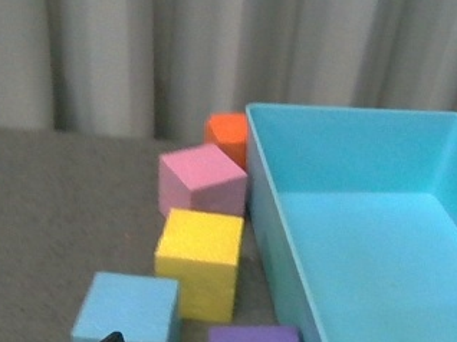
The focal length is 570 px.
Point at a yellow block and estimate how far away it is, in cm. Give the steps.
Location: (199, 242)
Edge pixels: (190, 318), (202, 211)
Apparent size = √((202 − 190)² + (318 − 211)²) = 108 px
Real size ≈ 8.4 cm
Depth = focal length × real size / apparent size = 570 × 8.4 / 108 = 44.3 cm
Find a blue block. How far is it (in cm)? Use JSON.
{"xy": [132, 305], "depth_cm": 37.3}
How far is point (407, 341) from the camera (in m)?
0.46
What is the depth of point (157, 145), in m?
0.65
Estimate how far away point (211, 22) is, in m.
0.63
